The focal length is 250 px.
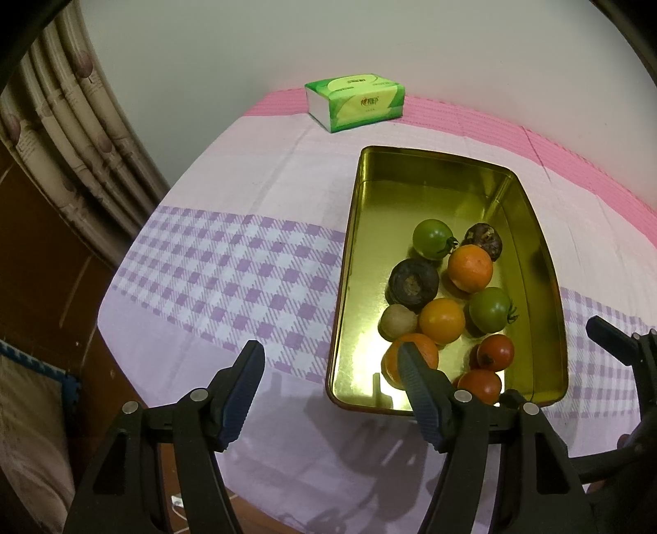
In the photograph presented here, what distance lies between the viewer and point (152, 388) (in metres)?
0.178

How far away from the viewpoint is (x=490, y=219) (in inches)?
9.08

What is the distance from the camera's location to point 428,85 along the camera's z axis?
14.33 inches

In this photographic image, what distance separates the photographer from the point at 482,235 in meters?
0.196

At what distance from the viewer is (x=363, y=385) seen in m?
0.171

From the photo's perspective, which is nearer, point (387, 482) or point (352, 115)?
point (387, 482)

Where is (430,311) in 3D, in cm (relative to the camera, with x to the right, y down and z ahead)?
(6.9, 2.3, 16.3)

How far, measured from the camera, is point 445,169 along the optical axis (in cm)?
23.3

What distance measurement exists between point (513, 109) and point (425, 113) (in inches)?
8.28

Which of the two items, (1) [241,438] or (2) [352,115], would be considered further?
(2) [352,115]

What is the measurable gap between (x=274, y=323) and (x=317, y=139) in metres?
0.269

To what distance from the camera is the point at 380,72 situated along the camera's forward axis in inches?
14.68

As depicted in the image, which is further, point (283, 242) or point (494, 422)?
point (283, 242)

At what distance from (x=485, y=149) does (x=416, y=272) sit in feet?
0.945

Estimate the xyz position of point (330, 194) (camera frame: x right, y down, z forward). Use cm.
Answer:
(0.2, -9.1, 26.5)

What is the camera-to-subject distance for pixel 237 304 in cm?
21.3

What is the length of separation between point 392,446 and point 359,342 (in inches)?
3.31

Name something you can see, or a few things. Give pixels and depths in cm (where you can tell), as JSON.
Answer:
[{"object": "green tissue pack", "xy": [355, 101], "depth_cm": 29.5}, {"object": "small pale round fruit", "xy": [397, 321], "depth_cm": 17.2}, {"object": "curtain", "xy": [70, 136]}, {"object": "gold metal tray", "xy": [542, 284], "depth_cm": 15.9}]
